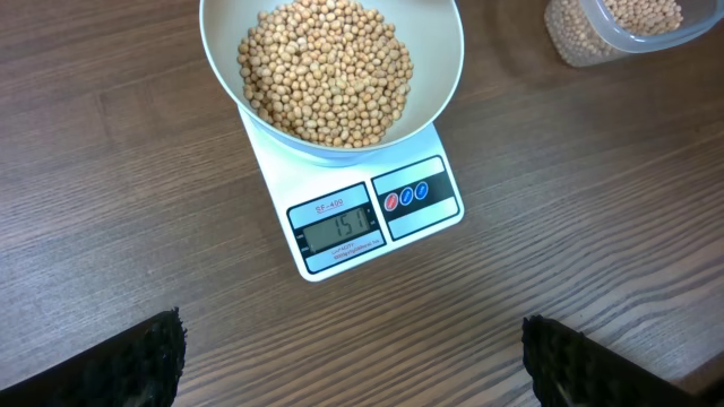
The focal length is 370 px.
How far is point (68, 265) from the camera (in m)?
0.267
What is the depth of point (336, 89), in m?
0.265
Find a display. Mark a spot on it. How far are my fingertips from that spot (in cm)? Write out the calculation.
Where the fingertips would meet: pixel (359, 334), depth ≈ 9.5 cm
Display: pixel (347, 225), depth ≈ 29.9 cm
Forward = object depth - fingertip depth = 29.9 - 9.5 = 20.4 cm
Right of the fingertips ≈ -1.2 cm
Down from the fingertips ≈ -1.6 cm
Distance = √(forward² + right² + down²) = √(20.4² + (-1.2)² + (-1.6)²) = 20.5 cm
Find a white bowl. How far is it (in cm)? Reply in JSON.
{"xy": [425, 18], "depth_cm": 27.5}
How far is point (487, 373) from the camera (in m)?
0.318
